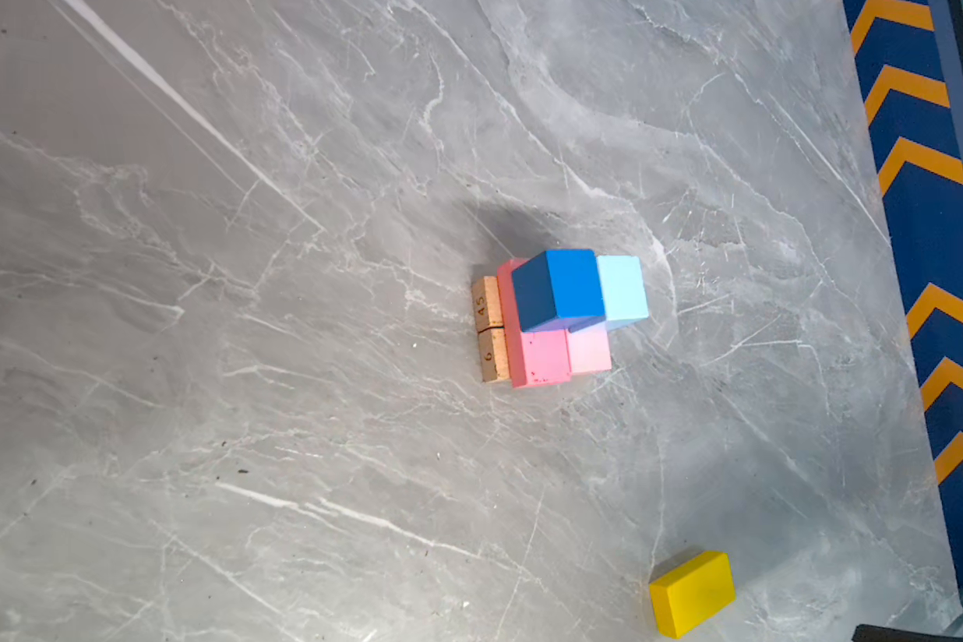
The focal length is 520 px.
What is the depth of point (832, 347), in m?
0.477
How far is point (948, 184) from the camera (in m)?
0.590
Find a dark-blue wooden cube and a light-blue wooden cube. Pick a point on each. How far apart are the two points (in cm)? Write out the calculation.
Dark-blue wooden cube: at (555, 287), depth ≈ 23.5 cm
Light-blue wooden cube: at (622, 287), depth ≈ 25.8 cm
Gap across the image ≈ 3.5 cm
Depth gap = 25.8 − 23.5 = 2.3 cm
Straight-line distance = √(gap across the image² + depth gap²) = √(3.5² + 2.3²) = 4.2 cm
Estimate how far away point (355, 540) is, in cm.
23.6
